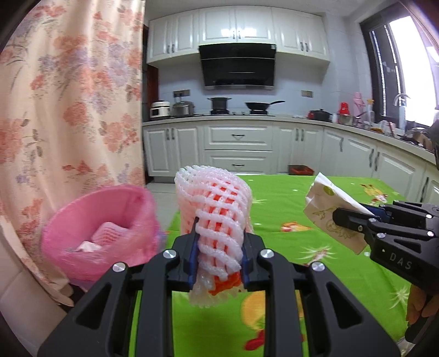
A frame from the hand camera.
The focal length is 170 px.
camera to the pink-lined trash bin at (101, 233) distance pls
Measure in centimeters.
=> 30.6
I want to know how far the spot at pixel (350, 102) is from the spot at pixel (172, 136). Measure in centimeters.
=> 208.5
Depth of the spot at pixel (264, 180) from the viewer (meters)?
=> 0.540
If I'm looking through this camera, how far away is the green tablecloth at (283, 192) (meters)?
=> 0.456
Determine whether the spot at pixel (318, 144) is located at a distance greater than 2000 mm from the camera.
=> No.
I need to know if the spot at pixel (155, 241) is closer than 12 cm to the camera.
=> No.
